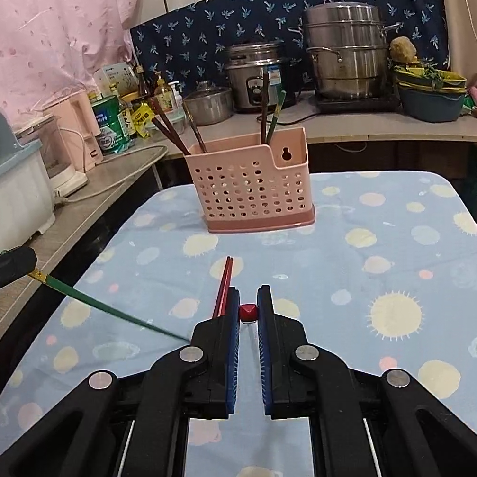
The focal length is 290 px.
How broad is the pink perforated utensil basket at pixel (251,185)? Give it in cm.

18.0 cm

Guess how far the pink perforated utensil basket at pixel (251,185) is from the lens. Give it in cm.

44.5 cm

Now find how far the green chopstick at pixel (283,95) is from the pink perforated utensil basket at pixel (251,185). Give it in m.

0.144 m

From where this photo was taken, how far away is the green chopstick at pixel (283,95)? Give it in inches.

14.8 in

